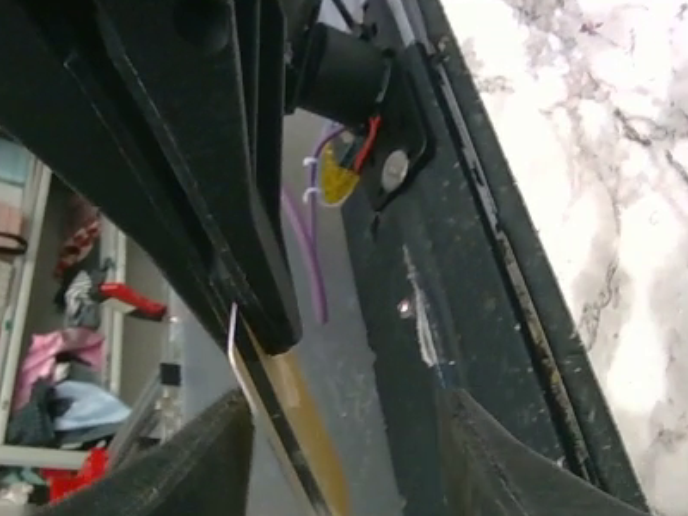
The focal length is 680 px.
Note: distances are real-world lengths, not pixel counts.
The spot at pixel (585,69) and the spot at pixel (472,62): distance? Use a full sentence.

Measured in 3D, the distance from the spot at pixel (585,69) to the spot at pixel (472,62) is 10.3cm.

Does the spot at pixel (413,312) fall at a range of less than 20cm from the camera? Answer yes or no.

no

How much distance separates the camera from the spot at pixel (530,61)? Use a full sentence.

Relative to the camera, the spot at pixel (530,61) sits at a depth of 38.2cm.

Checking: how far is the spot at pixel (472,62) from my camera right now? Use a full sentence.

The camera sees the spot at pixel (472,62) at a depth of 43.2cm.

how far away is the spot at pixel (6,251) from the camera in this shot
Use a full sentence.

The camera sees the spot at pixel (6,251) at a depth of 239.8cm.

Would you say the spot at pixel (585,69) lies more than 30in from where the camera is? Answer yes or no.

no

